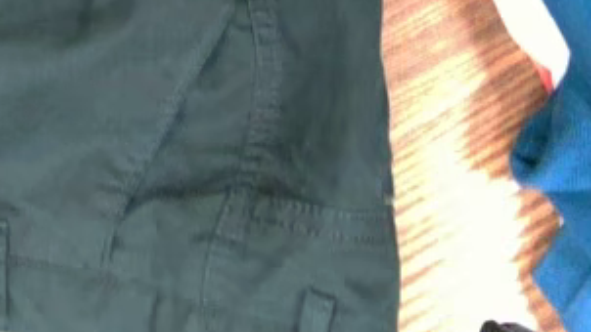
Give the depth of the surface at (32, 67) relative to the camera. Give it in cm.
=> I'd say 27.5 centimeters.
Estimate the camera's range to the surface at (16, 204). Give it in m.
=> Its depth is about 0.278 meters.
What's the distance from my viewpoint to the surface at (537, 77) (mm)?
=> The surface at (537, 77) sits about 287 millimeters away.
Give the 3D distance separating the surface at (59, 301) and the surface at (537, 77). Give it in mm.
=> Around 231 millimeters.
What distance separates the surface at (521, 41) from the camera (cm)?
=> The depth is 28.0 centimeters.
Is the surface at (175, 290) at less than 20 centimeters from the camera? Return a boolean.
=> false
